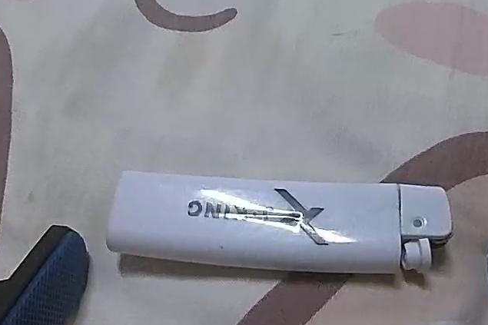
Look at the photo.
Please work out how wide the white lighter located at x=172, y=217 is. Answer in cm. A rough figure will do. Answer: 2 cm.
